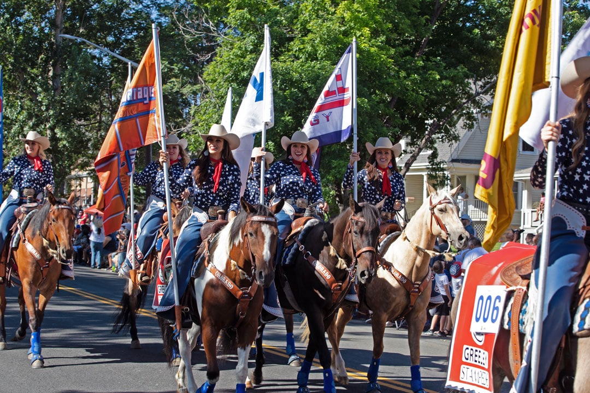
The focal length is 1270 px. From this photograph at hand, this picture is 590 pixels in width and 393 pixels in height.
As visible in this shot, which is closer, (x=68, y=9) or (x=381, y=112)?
(x=381, y=112)

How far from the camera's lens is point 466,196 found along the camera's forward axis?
22812mm

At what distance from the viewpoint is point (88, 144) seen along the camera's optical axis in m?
64.9

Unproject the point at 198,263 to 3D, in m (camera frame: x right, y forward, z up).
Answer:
(-1.04, 13.70, -0.72)

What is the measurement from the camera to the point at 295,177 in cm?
1764

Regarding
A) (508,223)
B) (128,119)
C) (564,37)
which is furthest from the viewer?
(564,37)

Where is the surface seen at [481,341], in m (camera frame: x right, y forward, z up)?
(1.40, 9.51, -1.08)

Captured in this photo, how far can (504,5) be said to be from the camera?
46844 mm

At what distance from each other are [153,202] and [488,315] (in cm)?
1085

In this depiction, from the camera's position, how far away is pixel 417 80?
4247 centimetres

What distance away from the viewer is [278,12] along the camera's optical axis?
42.5m

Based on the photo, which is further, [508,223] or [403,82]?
[403,82]

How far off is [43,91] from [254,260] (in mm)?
50483

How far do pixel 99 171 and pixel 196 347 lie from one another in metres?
2.60

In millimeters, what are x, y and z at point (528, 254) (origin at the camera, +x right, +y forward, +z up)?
(1815, 9883, -448)

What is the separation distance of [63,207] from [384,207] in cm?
471

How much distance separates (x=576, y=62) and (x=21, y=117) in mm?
53985

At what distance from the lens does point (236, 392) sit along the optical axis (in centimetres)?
1227

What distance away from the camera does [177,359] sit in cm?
1652

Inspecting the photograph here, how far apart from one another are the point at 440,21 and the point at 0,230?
3223cm

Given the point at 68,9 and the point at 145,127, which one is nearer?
the point at 145,127

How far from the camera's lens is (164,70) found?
198 ft

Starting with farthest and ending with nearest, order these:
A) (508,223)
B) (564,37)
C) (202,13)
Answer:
(202,13), (564,37), (508,223)
